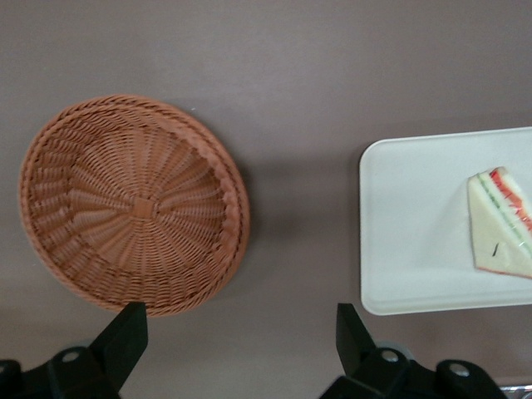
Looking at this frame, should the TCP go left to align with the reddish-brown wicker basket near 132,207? yes
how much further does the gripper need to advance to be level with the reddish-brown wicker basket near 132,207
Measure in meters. 0.287 m
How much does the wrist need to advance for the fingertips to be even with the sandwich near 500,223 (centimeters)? 28.5 cm
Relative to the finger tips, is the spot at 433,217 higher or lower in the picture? higher
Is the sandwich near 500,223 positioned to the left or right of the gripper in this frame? right
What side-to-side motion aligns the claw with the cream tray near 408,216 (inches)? 8.4 in right
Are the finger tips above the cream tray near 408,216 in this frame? no
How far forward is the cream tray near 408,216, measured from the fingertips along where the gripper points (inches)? 11.6 in
